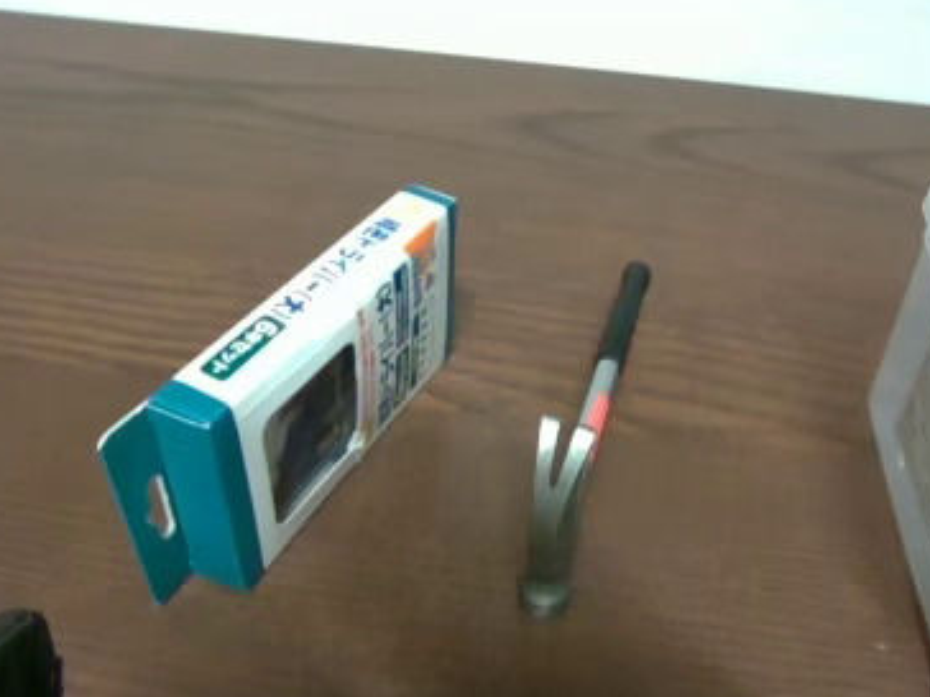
[request] How far does the box at (x=228, y=455) extend at its longest? Answer in millimetres.
[reply] 142mm
[request] What depth does the camera see the box at (x=228, y=455) at? Answer in millimetres.
[reply] 224mm
